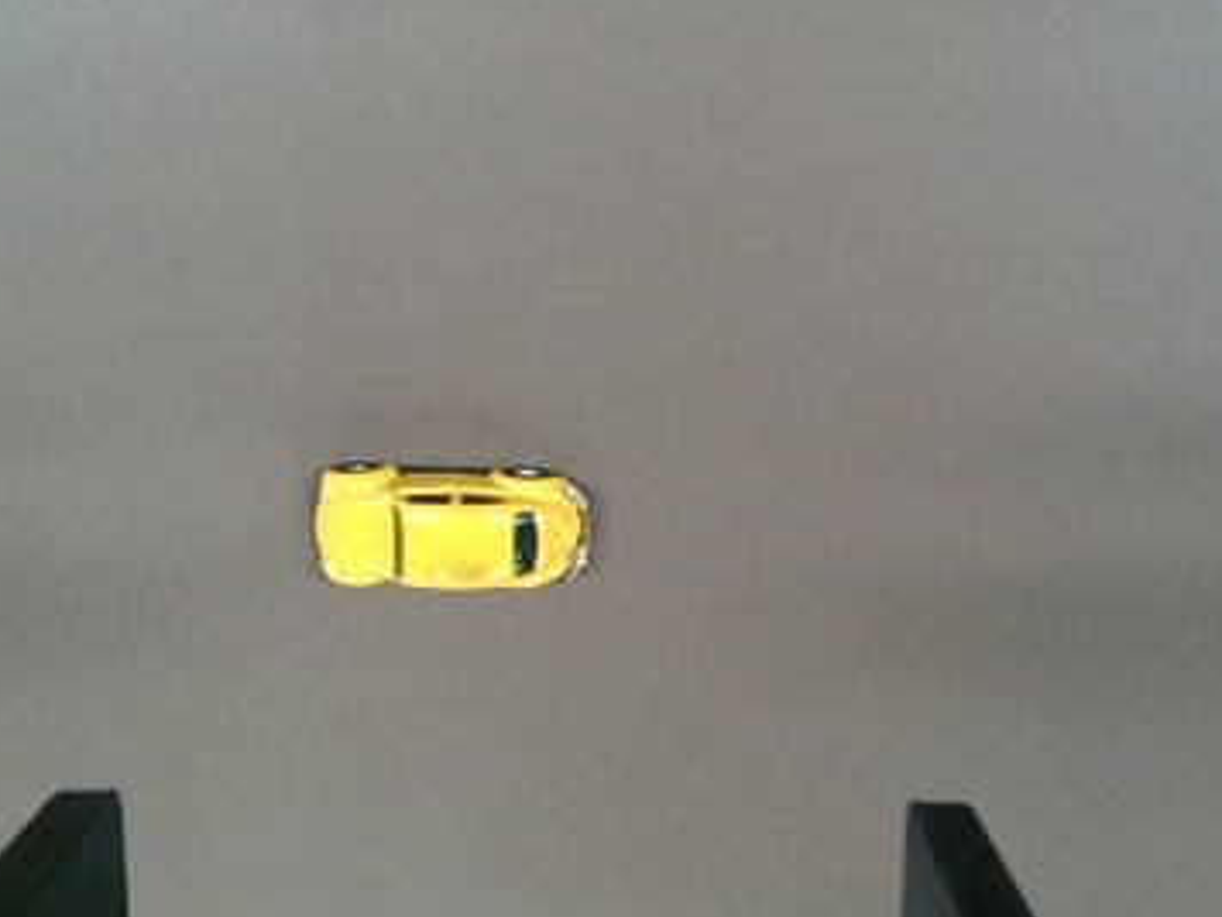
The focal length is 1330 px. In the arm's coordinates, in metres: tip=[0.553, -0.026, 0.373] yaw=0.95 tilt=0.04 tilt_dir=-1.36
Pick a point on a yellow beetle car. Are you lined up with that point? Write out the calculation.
Yellow beetle car: at (447, 527)
Spot straight below the gripper: (601, 358)
Error right in the picture ≈ -0.059 m
Error up in the picture ≈ -0.060 m
Picture right, in the arm's axes = (cos(yaw), sin(yaw)) = (cos(0.95), sin(0.95)) = (0.582, 0.813)
Picture up, in the arm's axes = (-sin(yaw), cos(yaw)) = (-0.813, 0.582)
Move = error right · picture right + error up · picture up = -0.059 · (0.582, 0.813) + (-0.060) · (-0.813, 0.582) = (0.014, -0.083) m
Target = tip + move = (0.553, -0.026) + (0.014, -0.083) = (0.567, -0.109) m
Length of the move = √(0.014² + (-0.083)²) = 0.084 m
Lined up (within 0.02 m)? 0.084 ≥ 0.02, so no
